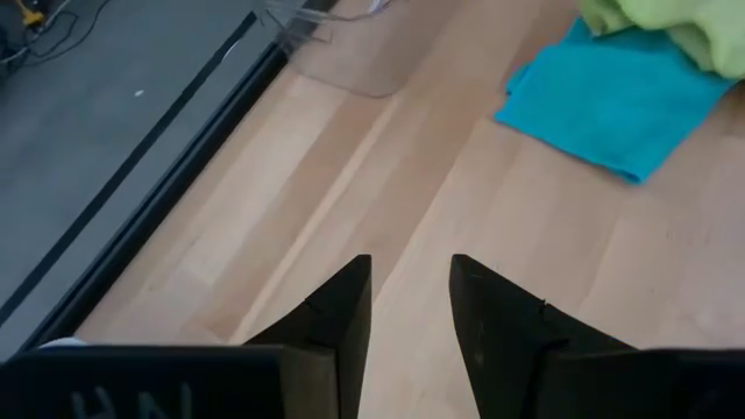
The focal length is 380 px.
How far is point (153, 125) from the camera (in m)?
1.618
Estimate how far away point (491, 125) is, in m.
0.358
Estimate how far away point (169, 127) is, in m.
1.602
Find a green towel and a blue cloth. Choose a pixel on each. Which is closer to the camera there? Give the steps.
Green towel: pixel (702, 23), depth ≈ 28.4 cm
Blue cloth: pixel (611, 93), depth ≈ 32.6 cm
Compare the depths: 28.4 < 32.6
Closer: green towel
